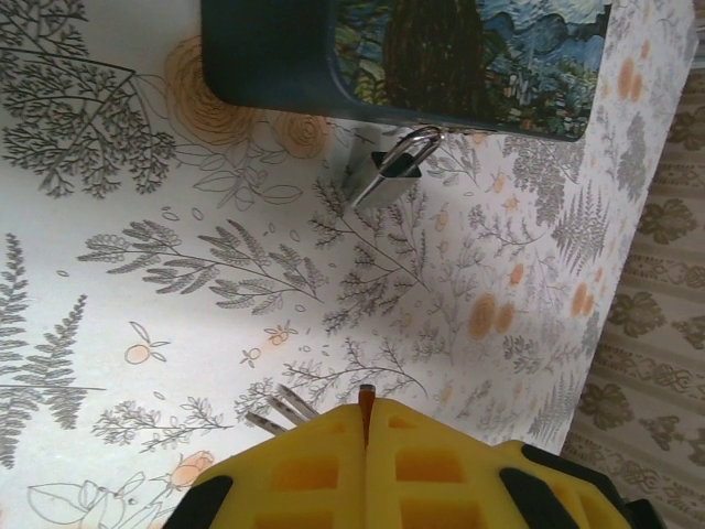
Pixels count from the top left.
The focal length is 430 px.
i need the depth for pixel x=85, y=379 Around 0.152 m
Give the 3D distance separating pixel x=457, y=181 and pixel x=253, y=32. Around 0.180 m
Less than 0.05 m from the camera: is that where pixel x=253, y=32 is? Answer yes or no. No
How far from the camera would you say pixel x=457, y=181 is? Around 0.277 m
